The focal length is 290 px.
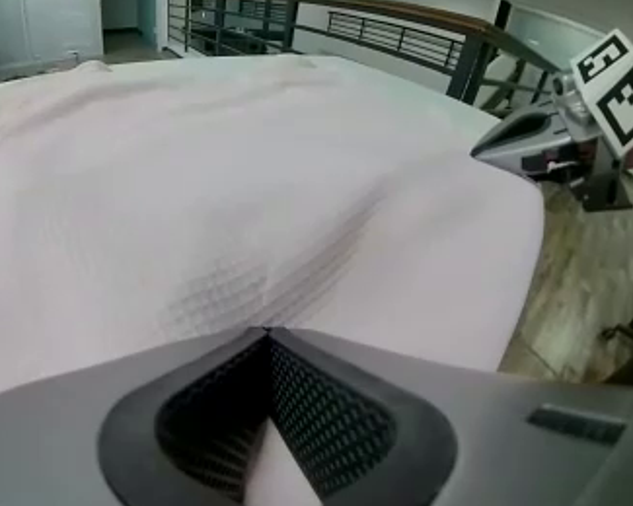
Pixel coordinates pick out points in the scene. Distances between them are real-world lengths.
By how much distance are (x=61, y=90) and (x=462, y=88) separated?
53.86 inches

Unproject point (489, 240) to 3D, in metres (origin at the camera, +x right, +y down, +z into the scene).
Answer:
(0.141, -0.006, 0.231)

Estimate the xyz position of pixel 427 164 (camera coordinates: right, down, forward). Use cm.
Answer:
(11.9, -8.9, 29.8)

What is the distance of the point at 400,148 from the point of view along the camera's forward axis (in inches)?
12.32

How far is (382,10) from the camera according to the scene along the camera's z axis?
44.74 inches

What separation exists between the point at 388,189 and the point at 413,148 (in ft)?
0.376

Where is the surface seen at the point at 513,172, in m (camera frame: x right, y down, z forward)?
(0.199, -0.071, 0.267)

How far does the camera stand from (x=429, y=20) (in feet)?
3.278

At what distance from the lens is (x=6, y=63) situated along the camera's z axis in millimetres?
2188

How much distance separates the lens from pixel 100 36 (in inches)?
113.75

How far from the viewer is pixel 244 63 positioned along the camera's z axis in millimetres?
519

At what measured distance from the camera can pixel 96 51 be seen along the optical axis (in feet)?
9.859

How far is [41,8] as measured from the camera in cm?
206.0

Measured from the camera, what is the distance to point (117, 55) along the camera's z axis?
3.112 m
